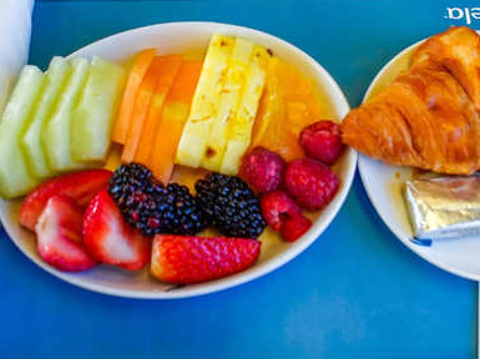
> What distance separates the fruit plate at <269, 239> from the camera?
0.390 metres
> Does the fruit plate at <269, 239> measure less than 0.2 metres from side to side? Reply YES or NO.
YES
